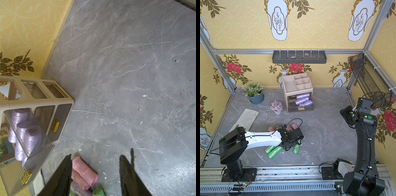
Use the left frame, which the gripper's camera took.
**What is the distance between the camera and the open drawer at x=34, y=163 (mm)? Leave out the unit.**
240

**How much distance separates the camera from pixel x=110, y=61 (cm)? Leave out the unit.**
34.8

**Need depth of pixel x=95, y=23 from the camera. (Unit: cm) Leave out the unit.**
37.4

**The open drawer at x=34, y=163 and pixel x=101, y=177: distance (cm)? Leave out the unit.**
23.8

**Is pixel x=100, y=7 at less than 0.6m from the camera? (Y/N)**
Y

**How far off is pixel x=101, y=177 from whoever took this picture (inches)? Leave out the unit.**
15.0

